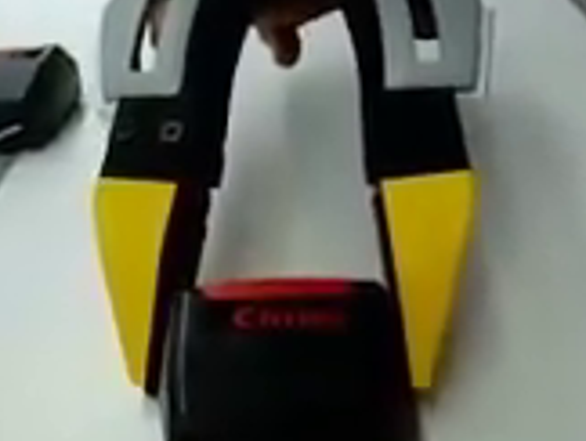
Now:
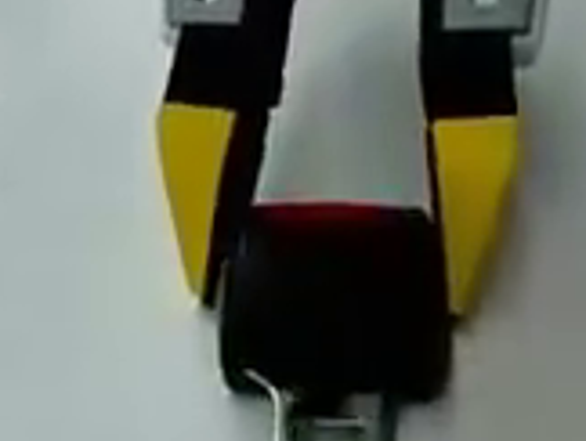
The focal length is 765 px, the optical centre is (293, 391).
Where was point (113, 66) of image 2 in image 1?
out of view
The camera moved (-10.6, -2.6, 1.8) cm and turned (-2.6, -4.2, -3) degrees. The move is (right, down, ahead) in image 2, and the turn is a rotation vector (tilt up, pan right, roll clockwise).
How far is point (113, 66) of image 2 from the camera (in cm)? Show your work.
Same point in image 1: out of view, so can't triangulate
Estimated depth ≈ 28.1 cm
